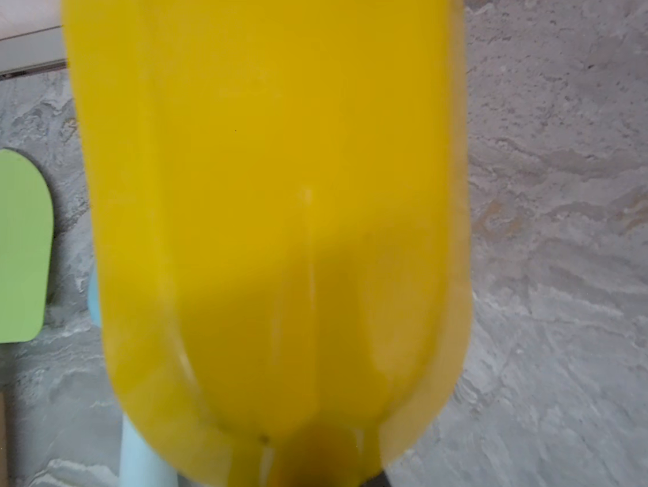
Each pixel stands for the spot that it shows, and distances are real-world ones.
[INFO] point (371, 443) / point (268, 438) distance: 48 mm
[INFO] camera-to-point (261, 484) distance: 77 mm
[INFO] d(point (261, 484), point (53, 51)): 249 mm
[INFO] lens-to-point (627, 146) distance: 149 mm
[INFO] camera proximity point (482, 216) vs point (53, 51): point (482, 216)
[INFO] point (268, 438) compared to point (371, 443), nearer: point (268, 438)
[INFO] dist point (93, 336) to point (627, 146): 238 mm
